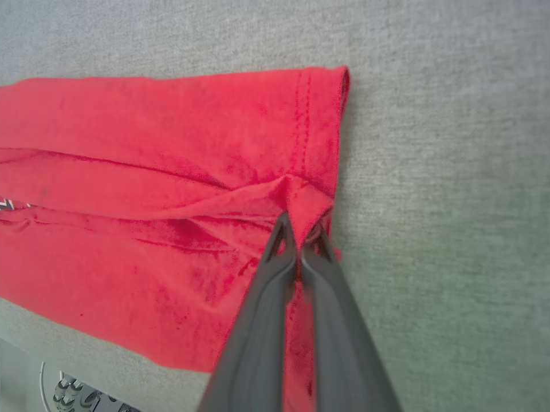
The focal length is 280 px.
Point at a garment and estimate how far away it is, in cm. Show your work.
Location: (158, 171)
Edges: (138, 78), (138, 353)
Size in pixels = 353 - 78 = 275 px
True size ≈ 14.5 cm
Distance = focal length * true size / size in pixels = 280 * 14.5 / 275 = 14.8 cm
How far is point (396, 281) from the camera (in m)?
0.10
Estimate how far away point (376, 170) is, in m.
0.10
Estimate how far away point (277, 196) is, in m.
0.11
